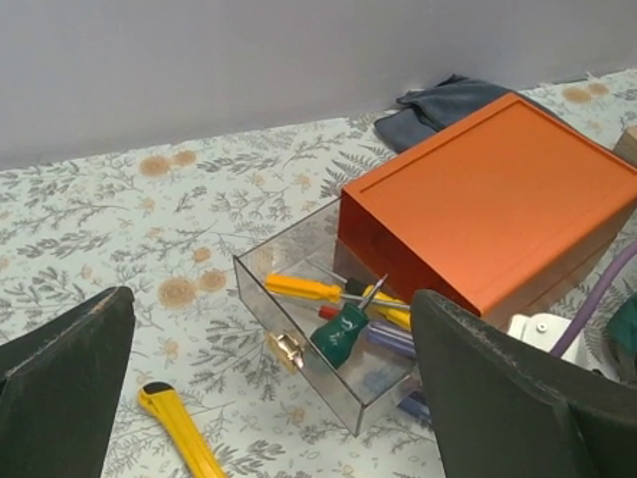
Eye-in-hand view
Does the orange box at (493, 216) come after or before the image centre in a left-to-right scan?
After.
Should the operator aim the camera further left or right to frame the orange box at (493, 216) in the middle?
Right.
